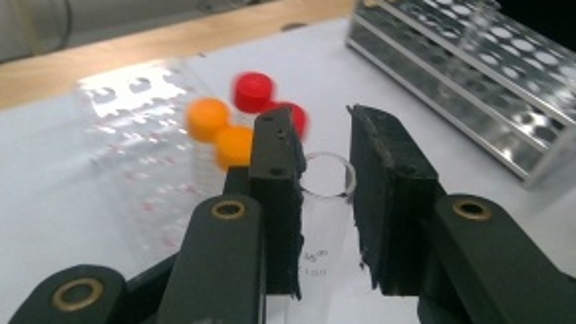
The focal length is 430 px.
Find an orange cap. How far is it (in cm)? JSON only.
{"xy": [209, 114], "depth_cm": 19.7}
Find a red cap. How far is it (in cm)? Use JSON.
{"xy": [253, 84], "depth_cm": 20.9}
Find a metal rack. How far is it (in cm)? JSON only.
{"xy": [515, 90], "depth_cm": 33.6}
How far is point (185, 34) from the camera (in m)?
0.512
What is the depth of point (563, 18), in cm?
94.5
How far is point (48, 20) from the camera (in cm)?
168.2
